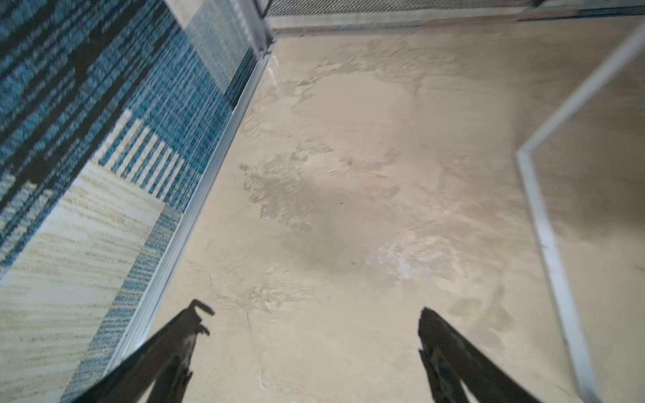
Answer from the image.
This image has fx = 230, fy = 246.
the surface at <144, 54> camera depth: 28.1 cm
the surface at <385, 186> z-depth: 26.5 cm
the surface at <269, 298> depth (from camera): 24.1 cm
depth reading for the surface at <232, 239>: 28.0 cm
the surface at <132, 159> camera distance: 28.7 cm
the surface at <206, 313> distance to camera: 24.9 cm
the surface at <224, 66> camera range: 41.0 cm
